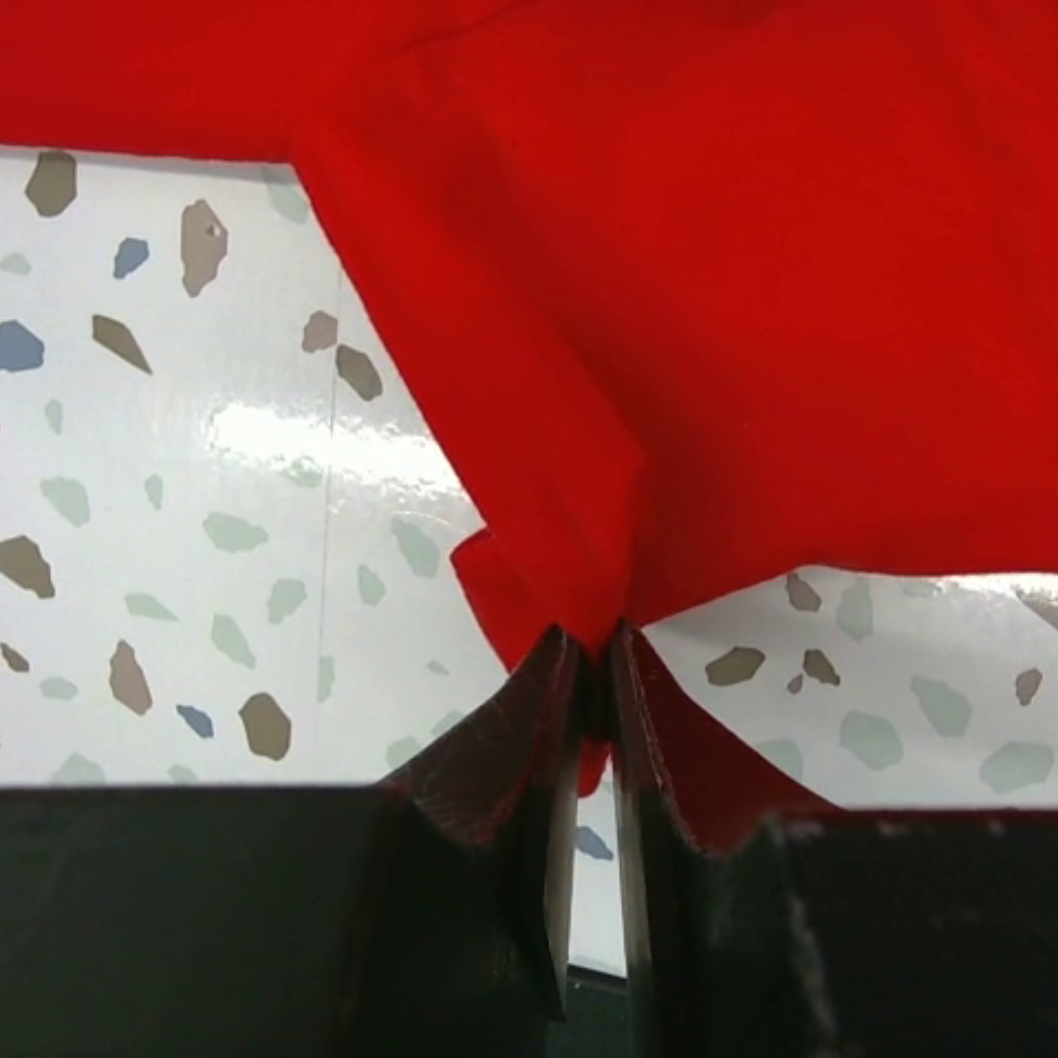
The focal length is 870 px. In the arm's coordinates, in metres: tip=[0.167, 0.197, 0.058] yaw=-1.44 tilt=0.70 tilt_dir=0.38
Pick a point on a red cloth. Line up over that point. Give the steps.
Red cloth: at (748, 287)
Going straight down, the gripper lands at: (594, 646)
Error right in the picture ≈ 0.023 m
Error up in the picture ≈ 0.062 m
Picture right, in the arm's axes = (cos(yaw), sin(yaw)) = (cos(-1.44), sin(-1.44)) = (0.130, -0.991)
Picture up, in the arm's axes = (-sin(yaw), cos(yaw)) = (0.991, 0.130)
Move = error right · picture right + error up · picture up = 0.023 · (0.130, -0.991) + 0.062 · (0.991, 0.130) = (0.064, -0.015) m
Target = tip + move = (0.167, 0.197) + (0.064, -0.015) = (0.231, 0.182) m
Distance to move = √(0.064² + (-0.015)²) = 0.066 m
Already lined up (within 0.02 m)? 0.066 ≥ 0.02, so no
